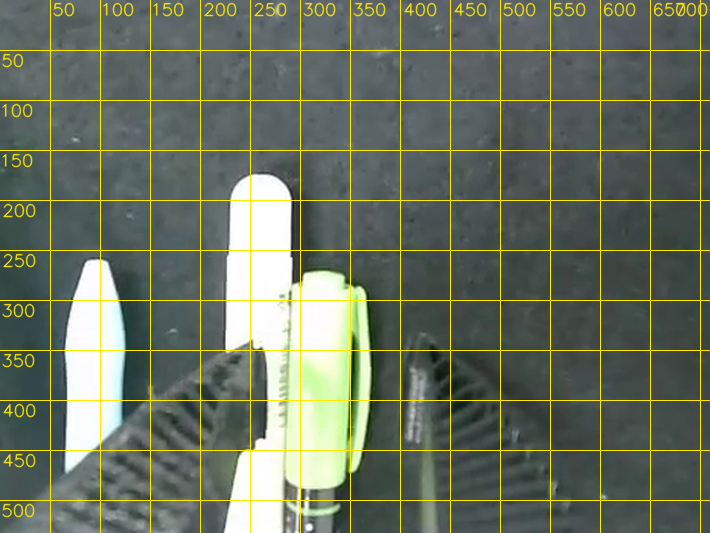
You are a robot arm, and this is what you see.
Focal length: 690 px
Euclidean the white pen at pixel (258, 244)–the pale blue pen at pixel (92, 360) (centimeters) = 4
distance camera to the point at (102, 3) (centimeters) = 13
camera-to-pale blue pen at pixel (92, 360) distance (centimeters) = 14
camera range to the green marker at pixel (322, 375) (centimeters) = 13
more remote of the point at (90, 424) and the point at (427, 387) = point at (90, 424)
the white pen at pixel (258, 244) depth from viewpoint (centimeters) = 13
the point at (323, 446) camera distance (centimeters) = 13
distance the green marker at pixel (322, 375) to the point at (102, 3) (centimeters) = 8
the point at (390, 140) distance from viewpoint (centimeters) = 13
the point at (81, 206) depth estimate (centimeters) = 14
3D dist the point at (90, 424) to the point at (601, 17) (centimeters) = 13
